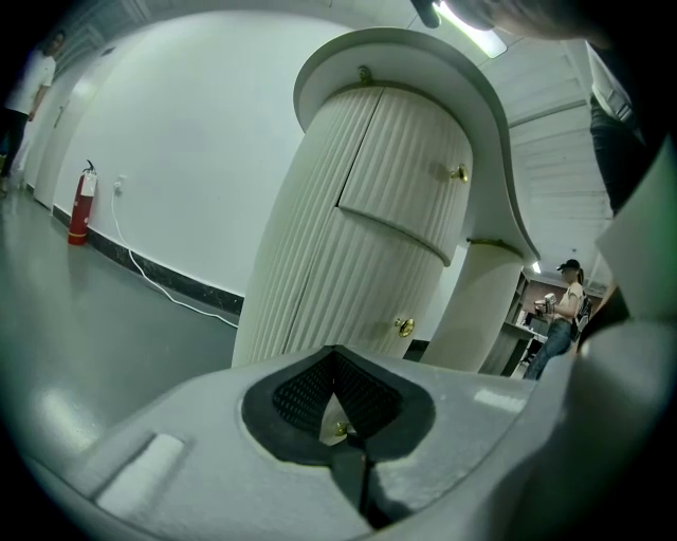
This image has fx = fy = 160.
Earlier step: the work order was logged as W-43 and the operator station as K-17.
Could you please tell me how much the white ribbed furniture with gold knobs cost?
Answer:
I'm sorry, but the photo doesn't show what that furniture cost.
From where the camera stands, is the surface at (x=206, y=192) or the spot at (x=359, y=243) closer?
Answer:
The spot at (x=359, y=243) is in front.
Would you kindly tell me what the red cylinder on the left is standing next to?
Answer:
It is standing on the floor next to the white wall.
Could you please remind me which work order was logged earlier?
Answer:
Work order W-43.
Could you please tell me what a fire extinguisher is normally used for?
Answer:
It is normally used for putting out small fires.
